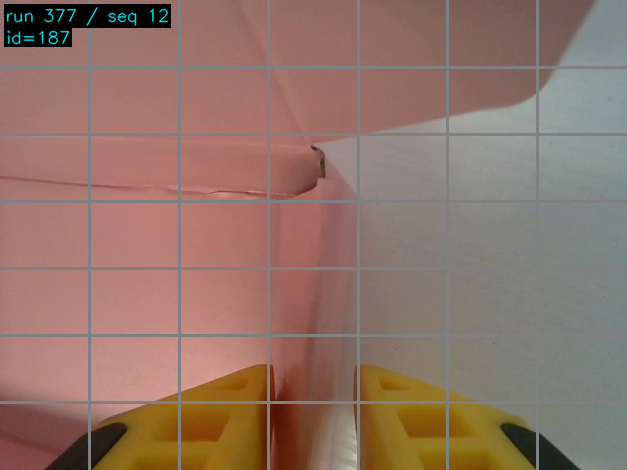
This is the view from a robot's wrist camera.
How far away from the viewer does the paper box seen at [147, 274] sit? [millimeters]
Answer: Roughly 126 millimetres
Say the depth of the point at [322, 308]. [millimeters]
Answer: Roughly 104 millimetres
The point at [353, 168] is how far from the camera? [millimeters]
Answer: Roughly 111 millimetres
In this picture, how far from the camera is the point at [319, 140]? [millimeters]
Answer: Roughly 110 millimetres
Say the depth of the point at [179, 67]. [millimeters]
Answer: Roughly 124 millimetres
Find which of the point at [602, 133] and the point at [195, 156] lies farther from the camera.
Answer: The point at [195, 156]
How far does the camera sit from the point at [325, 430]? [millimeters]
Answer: Roughly 105 millimetres
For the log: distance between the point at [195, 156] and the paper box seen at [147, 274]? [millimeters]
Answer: Roughly 43 millimetres
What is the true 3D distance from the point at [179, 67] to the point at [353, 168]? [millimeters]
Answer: Roughly 67 millimetres
